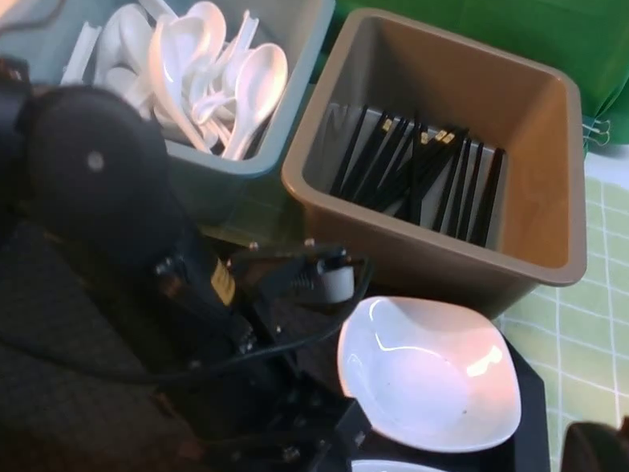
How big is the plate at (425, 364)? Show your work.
True span ≈ 12.5 cm
Edges: (338, 368), (516, 381)
Apparent span = √((516 − 338)² + (381 − 368)²) = 178 px
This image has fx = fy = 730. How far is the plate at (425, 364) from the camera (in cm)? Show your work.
Depth = focal length × true span ÷ apparent span = 730 × 12.5 ÷ 178 = 51.3 cm
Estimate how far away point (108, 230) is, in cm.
27.4
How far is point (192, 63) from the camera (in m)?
0.635
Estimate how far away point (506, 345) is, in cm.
53.3
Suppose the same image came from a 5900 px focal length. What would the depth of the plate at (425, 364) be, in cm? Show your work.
Depth = focal length × true span ÷ apparent span = 5900 × 12.5 ÷ 178 = 414.3 cm
